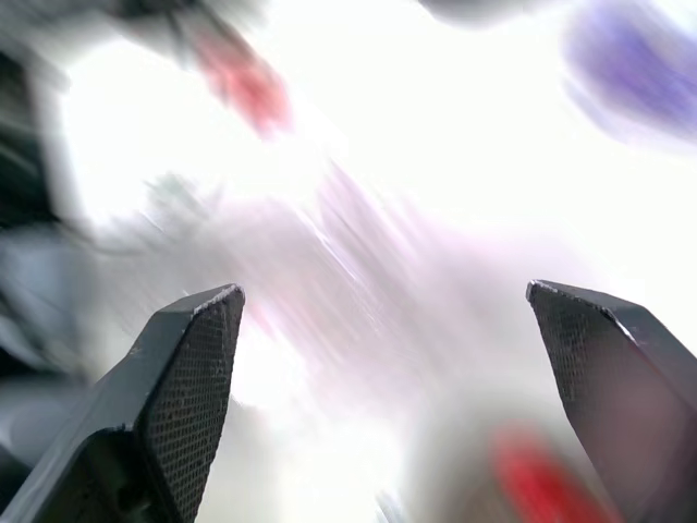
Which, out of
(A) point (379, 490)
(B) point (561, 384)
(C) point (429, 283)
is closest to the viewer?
(B) point (561, 384)

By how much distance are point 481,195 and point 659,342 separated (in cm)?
33.6

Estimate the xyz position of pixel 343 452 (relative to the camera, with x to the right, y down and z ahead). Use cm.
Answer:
(-0.3, 11.7, 26.2)

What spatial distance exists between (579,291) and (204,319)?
0.07 meters

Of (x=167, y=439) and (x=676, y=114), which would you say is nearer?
(x=167, y=439)

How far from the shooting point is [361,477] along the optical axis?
9.87 inches

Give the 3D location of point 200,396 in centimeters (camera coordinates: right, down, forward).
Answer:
(-2.5, 2.3, 7.3)

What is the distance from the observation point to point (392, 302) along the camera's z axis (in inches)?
12.81

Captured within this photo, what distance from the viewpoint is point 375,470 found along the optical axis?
252mm

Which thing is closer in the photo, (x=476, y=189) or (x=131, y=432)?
(x=131, y=432)

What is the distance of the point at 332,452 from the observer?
0.26 metres

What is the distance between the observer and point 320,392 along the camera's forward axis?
0.29 meters

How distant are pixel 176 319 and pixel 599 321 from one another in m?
0.07

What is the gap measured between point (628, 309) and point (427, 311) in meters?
0.24

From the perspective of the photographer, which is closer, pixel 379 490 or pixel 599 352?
pixel 599 352

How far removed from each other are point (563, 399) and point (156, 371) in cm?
7.7

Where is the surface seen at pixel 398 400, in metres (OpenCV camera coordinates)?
(0.032, 0.090, 0.277)

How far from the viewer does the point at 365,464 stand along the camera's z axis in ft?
0.84

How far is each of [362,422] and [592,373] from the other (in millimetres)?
216

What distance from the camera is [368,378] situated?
0.29 m

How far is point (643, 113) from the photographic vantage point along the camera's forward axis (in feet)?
1.28

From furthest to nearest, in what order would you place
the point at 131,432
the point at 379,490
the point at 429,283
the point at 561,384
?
the point at 429,283 > the point at 379,490 > the point at 561,384 > the point at 131,432

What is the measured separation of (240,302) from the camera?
103mm
